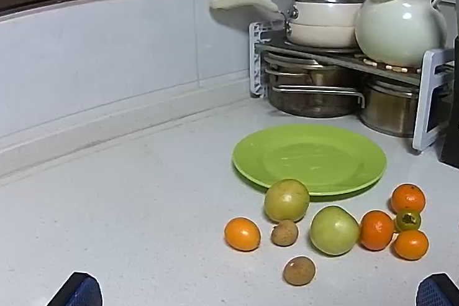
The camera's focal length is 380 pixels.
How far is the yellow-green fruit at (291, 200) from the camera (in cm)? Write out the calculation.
Physical size ~ 5.0 cm
Edges: (264, 200), (309, 200)
Apparent size = 309 - 264 = 45 px
Depth = focal length * physical size / apparent size = 380 * 5.0 / 45 = 42.2 cm
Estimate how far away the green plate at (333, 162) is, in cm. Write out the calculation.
Physical size ~ 22.3 cm
Edges: (233, 154), (386, 165)
Apparent size = sqrt((386 - 233)**2 + (165 - 154)**2) = 153 px
Depth = focal length * physical size / apparent size = 380 * 22.3 / 153 = 55.4 cm
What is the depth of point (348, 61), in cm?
63.2
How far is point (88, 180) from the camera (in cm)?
52.9
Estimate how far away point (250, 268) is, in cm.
37.2
